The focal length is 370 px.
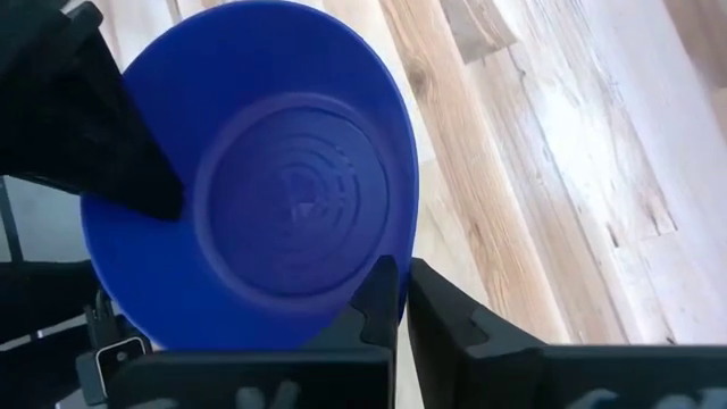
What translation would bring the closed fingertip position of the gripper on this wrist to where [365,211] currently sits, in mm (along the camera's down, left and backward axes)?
(-16, 10, -37)

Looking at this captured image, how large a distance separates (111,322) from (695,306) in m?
0.475

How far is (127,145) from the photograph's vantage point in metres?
0.131

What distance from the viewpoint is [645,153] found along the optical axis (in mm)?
249

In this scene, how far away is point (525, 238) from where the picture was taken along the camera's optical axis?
0.270 meters

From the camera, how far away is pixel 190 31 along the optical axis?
126 mm

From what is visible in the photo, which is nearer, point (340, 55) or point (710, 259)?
point (340, 55)

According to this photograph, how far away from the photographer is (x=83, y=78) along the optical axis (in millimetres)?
113

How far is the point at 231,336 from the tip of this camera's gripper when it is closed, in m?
0.075

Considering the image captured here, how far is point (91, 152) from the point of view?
0.121 metres

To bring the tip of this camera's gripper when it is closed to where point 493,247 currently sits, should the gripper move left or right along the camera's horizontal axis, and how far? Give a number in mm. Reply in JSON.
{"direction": "right", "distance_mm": 86}

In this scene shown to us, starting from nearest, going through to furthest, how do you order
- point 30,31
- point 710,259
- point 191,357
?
point 191,357, point 30,31, point 710,259

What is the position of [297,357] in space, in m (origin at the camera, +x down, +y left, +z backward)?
(0.015, 0.007, -0.036)

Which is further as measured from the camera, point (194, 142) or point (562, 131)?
point (562, 131)

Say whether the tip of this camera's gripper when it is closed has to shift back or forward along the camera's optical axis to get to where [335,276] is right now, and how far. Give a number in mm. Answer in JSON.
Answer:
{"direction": "forward", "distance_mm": 39}

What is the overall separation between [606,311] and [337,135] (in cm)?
23.2

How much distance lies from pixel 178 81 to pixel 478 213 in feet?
0.712

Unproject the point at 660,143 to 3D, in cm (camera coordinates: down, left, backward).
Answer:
(-4.2, -20.0, -24.7)

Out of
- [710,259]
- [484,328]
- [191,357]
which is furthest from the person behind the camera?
[710,259]

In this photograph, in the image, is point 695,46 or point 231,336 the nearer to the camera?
point 231,336

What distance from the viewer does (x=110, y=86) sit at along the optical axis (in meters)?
0.120

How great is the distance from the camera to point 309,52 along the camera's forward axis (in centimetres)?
13.2

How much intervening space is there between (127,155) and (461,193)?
220 millimetres

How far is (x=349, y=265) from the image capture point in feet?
0.481

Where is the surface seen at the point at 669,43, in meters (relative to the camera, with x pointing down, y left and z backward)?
(-0.109, -0.206, -0.247)

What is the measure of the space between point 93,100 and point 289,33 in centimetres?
6.8
